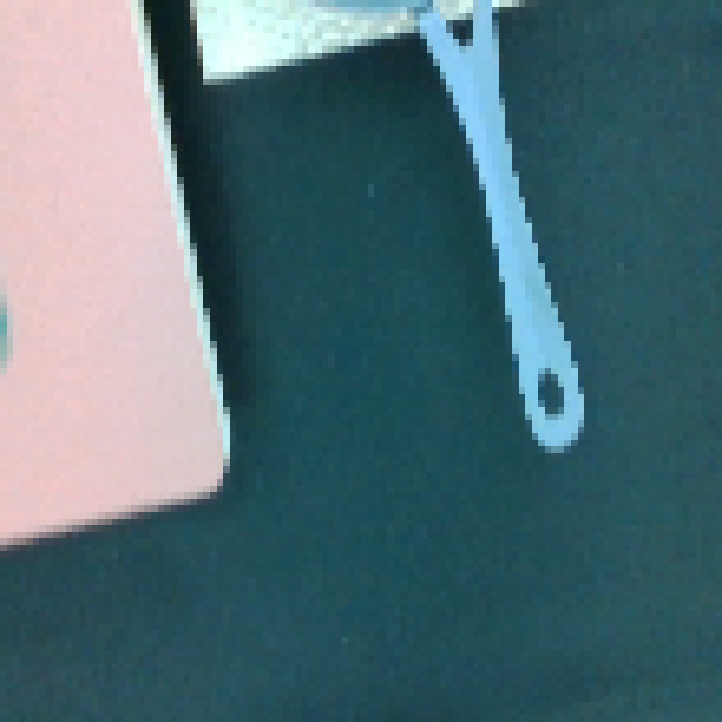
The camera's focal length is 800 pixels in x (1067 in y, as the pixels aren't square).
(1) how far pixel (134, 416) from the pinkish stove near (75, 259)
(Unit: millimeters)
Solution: Approximately 42 millimeters.
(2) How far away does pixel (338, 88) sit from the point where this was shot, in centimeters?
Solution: It's about 25.6 centimeters away.
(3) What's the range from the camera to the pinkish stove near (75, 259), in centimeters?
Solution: Looks like 24.4 centimeters.
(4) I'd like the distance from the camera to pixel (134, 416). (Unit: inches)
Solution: It's 10.2 inches away.
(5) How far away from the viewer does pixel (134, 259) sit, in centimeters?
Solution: I'd say 24.3 centimeters.
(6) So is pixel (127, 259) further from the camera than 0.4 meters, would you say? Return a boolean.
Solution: false
